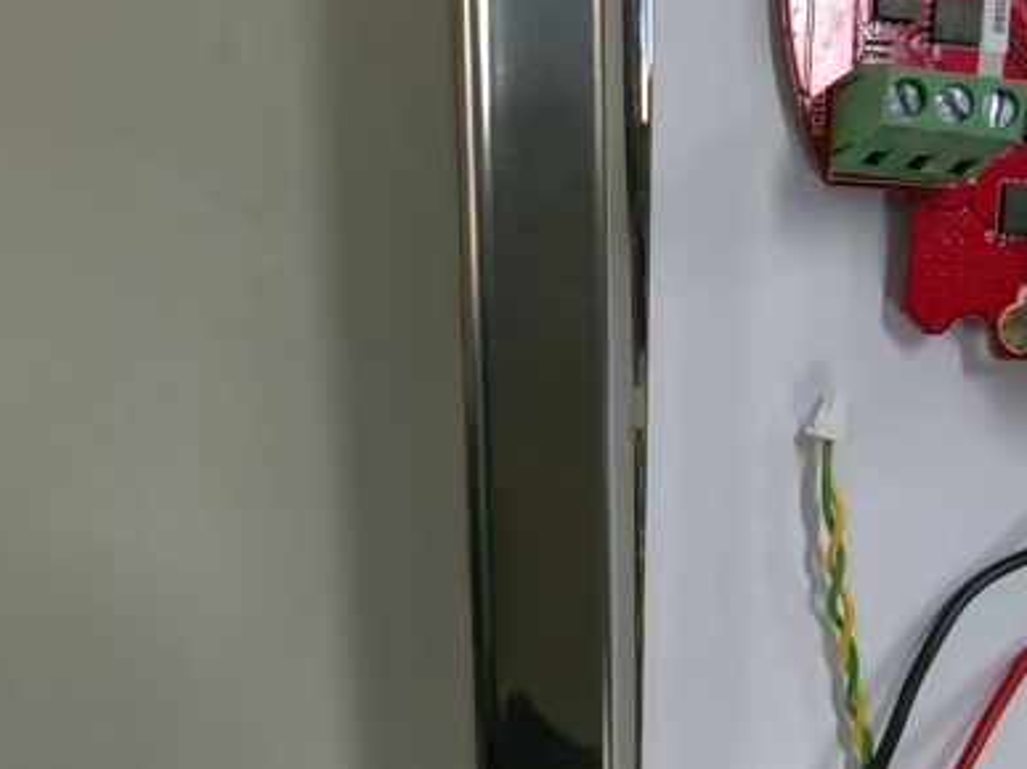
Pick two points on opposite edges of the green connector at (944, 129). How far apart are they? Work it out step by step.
Real size ~ 2.2 cm
Endpoints: (834, 119), (1019, 137)
Size in pixels = sqrt((1019 - 834)**2 + (137 - 119)**2) = 186 px
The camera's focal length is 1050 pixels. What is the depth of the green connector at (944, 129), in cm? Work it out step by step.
Depth = focal length * real size / size in pixels = 1050 * 2.2 / 186 = 12.4 cm
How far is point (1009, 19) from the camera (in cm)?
12.7
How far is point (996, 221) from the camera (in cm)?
13.1
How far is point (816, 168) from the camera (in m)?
0.12
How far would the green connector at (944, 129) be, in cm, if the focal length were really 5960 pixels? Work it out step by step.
Depth = focal length * real size / size in pixels = 5960 * 2.2 / 186 = 70.5 cm
